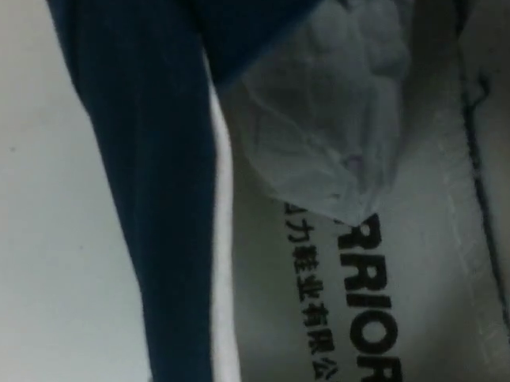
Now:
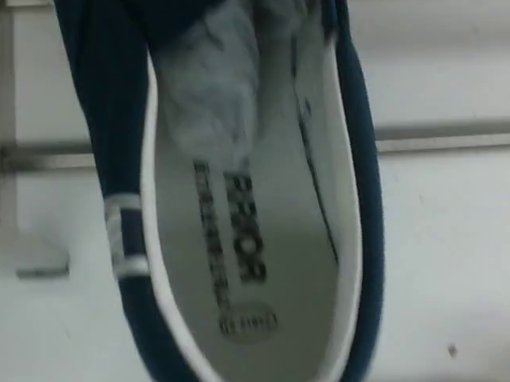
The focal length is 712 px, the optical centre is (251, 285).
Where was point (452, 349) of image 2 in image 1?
out of view
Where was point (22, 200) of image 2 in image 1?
out of view
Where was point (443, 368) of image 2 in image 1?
out of view
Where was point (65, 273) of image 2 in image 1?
out of view
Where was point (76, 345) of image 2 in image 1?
out of view
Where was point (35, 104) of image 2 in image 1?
out of view
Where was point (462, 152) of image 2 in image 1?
out of view
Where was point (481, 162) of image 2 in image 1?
out of view
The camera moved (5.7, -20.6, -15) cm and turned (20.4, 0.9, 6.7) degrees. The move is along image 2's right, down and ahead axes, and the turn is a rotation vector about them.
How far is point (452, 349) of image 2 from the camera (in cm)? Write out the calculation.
Match in image 1: out of view, so can't triangulate
Estimated depth ≈ 32.4 cm
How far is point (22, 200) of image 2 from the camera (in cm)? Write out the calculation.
Match in image 1: out of view, so can't triangulate
Estimated depth ≈ 32.1 cm
